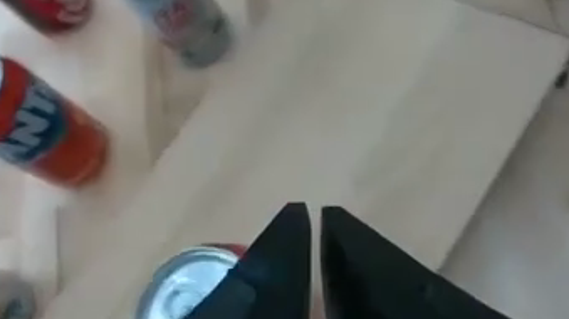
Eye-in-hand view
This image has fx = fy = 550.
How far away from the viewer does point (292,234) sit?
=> 90 millimeters.
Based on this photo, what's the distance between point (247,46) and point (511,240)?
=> 220 millimeters.
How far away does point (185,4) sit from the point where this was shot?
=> 392 millimeters.
